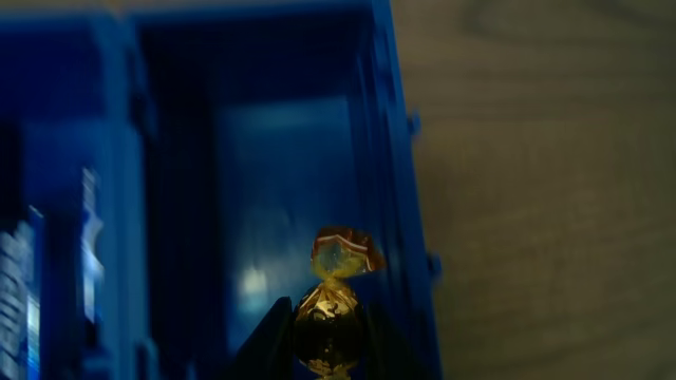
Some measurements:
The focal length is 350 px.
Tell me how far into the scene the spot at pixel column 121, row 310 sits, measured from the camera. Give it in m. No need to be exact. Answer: The camera is 0.11 m from the spot at pixel column 121, row 310.
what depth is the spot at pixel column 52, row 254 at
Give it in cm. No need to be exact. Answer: Estimated at 16 cm.
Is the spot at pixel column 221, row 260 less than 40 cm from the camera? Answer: yes
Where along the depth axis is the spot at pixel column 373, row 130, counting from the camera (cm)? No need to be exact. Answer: Estimated at 15 cm.
